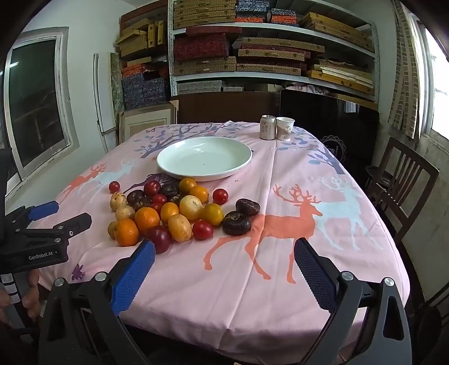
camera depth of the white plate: 19.1 inches
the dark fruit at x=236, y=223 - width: 1.8 inches
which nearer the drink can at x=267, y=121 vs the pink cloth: the pink cloth
